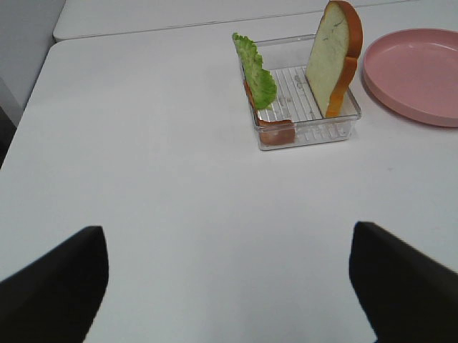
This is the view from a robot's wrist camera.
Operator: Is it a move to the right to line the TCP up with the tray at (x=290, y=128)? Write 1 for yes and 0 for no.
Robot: 1
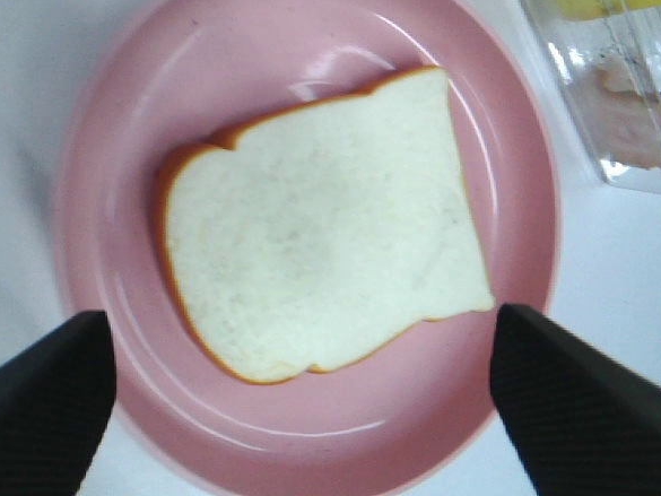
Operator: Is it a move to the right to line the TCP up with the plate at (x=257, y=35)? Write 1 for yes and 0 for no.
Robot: 0
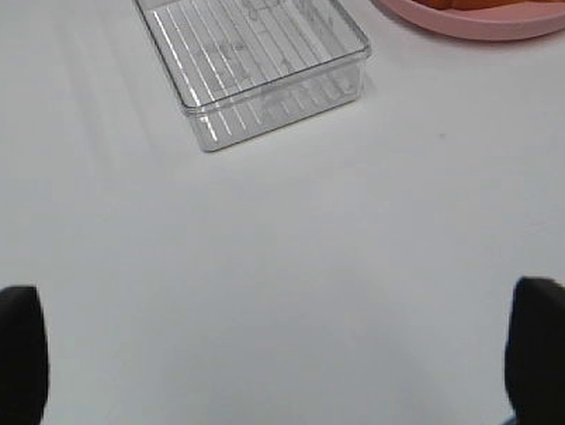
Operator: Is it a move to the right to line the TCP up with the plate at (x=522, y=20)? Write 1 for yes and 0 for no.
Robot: 1
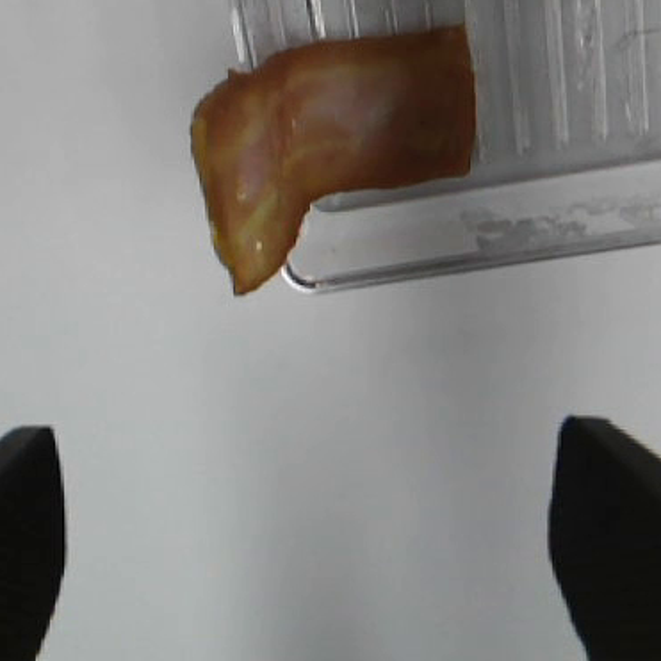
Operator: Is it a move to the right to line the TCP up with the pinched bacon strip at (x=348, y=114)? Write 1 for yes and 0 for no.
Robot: 1
